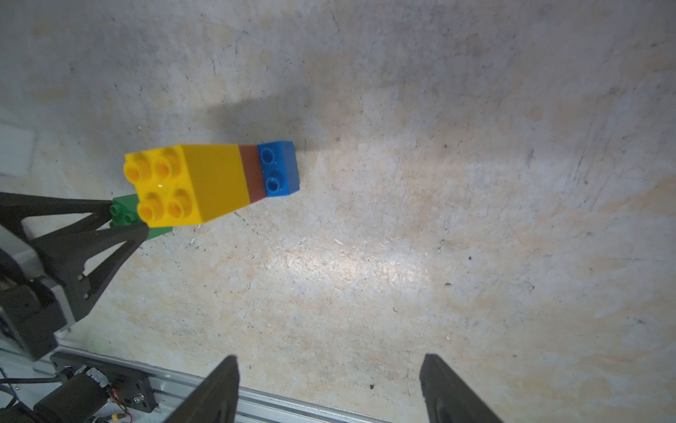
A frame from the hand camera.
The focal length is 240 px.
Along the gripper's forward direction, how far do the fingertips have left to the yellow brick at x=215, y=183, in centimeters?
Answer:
4.6 cm forward.
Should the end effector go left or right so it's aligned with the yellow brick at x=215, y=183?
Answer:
Left.
